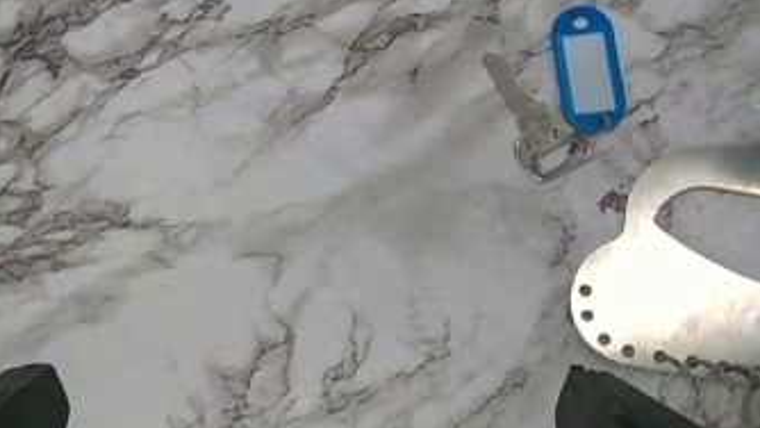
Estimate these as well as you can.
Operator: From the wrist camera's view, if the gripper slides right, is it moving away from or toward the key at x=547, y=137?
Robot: toward
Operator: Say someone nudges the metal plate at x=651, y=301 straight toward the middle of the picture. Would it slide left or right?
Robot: left
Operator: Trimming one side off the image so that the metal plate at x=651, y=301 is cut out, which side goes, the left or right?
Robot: right
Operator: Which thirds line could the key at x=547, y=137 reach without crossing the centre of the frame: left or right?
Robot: right
